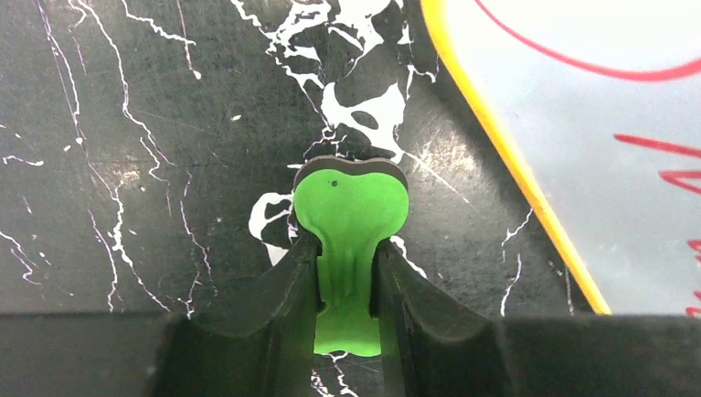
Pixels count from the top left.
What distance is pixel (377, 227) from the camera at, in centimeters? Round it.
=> 12 centimeters
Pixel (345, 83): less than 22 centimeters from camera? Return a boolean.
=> true
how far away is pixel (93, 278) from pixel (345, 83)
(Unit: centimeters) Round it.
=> 12 centimeters
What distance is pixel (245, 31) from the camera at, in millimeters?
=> 122 millimeters
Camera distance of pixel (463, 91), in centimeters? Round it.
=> 13 centimeters
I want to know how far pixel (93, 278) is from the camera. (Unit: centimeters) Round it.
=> 15 centimeters
